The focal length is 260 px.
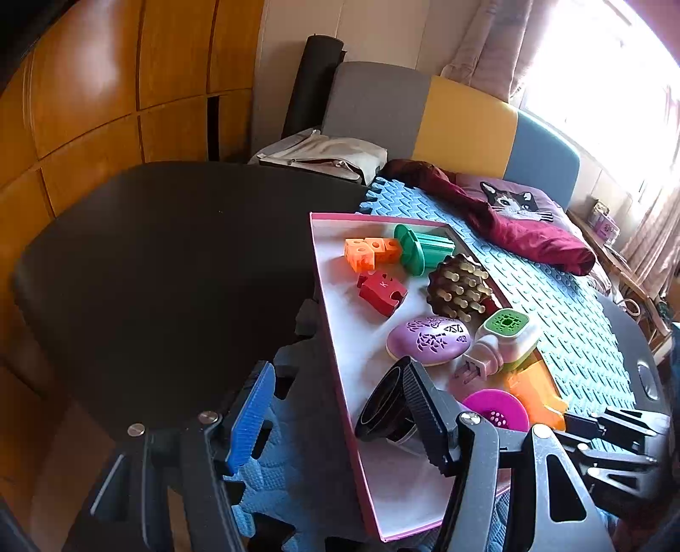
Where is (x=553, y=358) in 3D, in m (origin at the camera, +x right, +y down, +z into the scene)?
(0.259, 0.074, 0.228)

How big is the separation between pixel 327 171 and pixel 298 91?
27.88 inches

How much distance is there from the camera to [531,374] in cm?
16.7

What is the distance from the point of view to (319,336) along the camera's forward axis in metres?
0.208

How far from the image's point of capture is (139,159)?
23.52 inches

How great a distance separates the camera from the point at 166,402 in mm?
154

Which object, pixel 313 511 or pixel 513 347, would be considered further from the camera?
pixel 513 347

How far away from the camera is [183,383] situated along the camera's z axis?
16.8 cm

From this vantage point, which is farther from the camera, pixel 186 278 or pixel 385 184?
pixel 385 184

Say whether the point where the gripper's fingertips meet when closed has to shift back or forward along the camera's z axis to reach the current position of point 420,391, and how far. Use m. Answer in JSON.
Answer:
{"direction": "back", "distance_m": 0.037}

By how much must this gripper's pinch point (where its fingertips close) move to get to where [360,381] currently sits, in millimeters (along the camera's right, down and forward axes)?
(17, 27, 52)

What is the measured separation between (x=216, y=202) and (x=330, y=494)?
40.8 centimetres

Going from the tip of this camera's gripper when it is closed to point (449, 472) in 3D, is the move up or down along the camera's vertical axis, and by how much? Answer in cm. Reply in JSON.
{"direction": "down", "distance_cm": 1.8}

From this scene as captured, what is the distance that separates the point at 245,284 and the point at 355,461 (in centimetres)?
19.1

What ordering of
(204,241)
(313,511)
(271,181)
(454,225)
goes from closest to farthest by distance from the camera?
(313,511) < (204,241) < (454,225) < (271,181)

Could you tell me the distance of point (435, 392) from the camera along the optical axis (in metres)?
0.091

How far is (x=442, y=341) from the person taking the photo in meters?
0.184

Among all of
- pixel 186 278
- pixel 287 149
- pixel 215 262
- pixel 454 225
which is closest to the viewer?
pixel 186 278

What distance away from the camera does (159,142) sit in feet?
2.135

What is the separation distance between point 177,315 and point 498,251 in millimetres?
452

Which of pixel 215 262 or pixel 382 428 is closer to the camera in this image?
pixel 382 428

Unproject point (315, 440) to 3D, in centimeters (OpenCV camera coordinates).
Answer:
(-1.5, 9.3, 15.1)

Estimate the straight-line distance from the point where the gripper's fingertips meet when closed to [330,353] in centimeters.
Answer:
4.1

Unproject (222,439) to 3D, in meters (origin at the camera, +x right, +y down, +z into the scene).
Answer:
(-0.036, 0.045, 0.067)

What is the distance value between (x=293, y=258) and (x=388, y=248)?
0.341 ft

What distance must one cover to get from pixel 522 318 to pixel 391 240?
159 mm

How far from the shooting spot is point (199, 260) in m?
0.266
